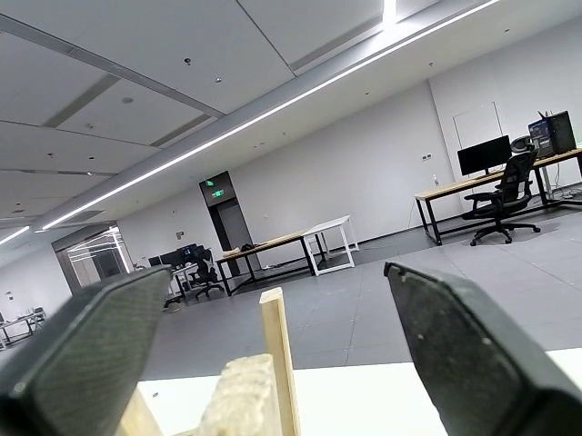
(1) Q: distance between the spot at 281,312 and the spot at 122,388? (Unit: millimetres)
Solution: 156 mm.
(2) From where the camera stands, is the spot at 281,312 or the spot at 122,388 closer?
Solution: The spot at 122,388.
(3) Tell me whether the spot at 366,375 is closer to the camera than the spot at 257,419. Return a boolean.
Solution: False
